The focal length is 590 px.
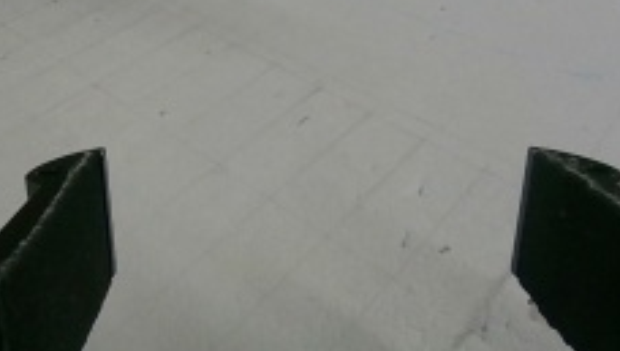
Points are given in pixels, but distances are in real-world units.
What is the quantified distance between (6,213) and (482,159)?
0.432ft

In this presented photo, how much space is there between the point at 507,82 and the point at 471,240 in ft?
0.230

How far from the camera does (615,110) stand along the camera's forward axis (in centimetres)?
19.1

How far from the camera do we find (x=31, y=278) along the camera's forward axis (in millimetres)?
68

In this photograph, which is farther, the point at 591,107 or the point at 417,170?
the point at 591,107

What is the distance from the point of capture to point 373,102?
7.48 inches

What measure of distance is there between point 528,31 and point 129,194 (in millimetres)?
154

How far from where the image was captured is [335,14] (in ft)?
0.744

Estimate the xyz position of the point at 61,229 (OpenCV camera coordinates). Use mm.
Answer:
(-33, 7, 76)

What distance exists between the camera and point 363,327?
0.437ft

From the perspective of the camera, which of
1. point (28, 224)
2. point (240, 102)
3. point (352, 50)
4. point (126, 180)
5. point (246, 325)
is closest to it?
point (28, 224)

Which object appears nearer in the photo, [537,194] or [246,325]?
[537,194]

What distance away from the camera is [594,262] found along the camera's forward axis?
0.086 meters

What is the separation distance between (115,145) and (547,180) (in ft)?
0.398

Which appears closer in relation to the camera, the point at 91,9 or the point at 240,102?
the point at 240,102

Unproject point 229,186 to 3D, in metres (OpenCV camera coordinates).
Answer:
(-0.022, 0.003, 0.161)

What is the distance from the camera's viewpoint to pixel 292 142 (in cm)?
17.5

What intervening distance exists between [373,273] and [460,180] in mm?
41

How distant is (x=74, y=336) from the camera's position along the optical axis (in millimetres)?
79

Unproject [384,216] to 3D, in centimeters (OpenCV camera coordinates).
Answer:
(1.9, 1.0, 15.6)

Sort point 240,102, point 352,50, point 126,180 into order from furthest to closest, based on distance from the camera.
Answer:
point 352,50 → point 240,102 → point 126,180

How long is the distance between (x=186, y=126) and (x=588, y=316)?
0.407 feet

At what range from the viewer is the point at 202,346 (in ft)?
0.418
